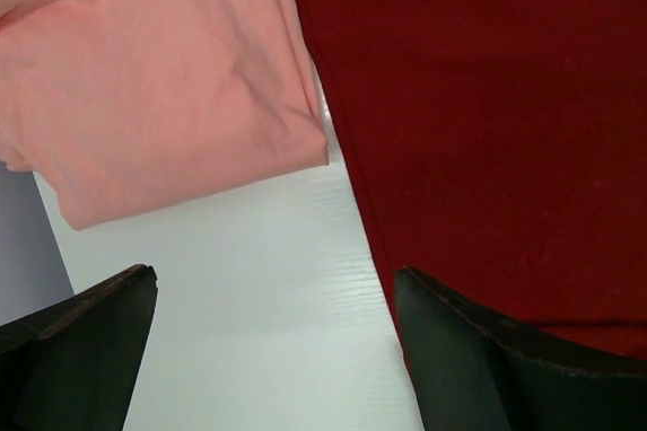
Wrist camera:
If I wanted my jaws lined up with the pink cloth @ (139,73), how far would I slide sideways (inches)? Measured sideways from the fingers, the position of the pink cloth @ (139,73) is 3.2in left.
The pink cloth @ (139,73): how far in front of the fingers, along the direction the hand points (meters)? The forward distance from the fingertips along the gripper's pointing direction to the pink cloth @ (139,73) is 0.149m.
